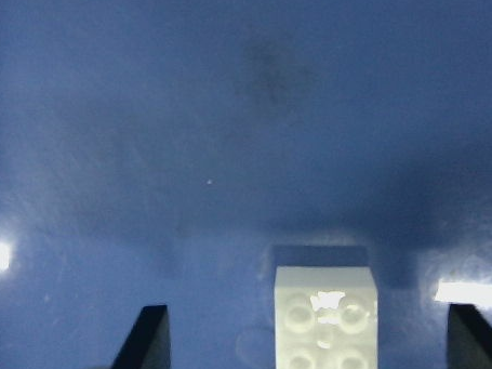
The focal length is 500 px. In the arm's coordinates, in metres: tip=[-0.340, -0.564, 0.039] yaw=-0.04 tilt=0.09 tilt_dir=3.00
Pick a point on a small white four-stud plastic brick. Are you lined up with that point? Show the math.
Small white four-stud plastic brick: pixel (326, 305)
Where the gripper would land: (311, 297)
Error right in the image ≈ 0.005 m
Error up in the image ≈ -0.003 m
Image right, in the arm's axes = (cos(yaw), sin(yaw)) = (cos(-0.04), sin(-0.04)) = (0.999, -0.040)
Image up, in the arm's axes = (-sin(yaw), cos(yaw)) = (0.040, 0.999)
Move = error right · image right + error up · image up = 0.005 · (0.999, -0.040) + (-0.003) · (0.040, 0.999) = (0.005, -0.003) m
Goal = tip + move = (-0.340, -0.564) + (0.005, -0.003) = (-0.335, -0.567) m
Distance to move = √(0.005² + (-0.003)²) = 0.006 m
Lined up (within 0.02 m)? 0.006 < 0.02, so yes
